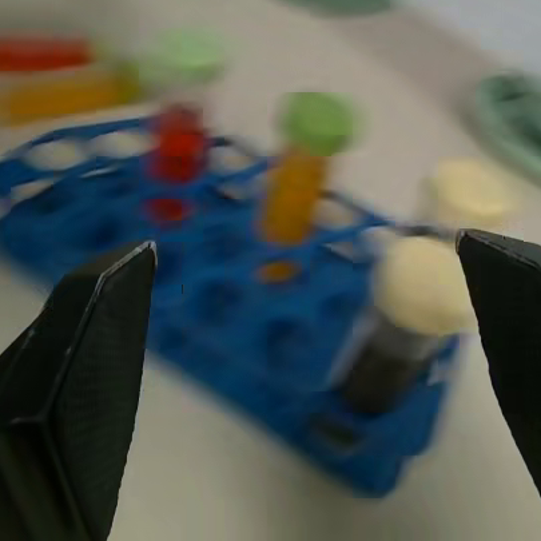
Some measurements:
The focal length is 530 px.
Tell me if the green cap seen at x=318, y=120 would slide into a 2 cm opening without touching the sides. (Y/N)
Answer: N.
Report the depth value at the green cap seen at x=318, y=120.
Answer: Around 21.9 cm.
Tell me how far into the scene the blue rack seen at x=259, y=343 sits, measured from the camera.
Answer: Around 22.4 cm.
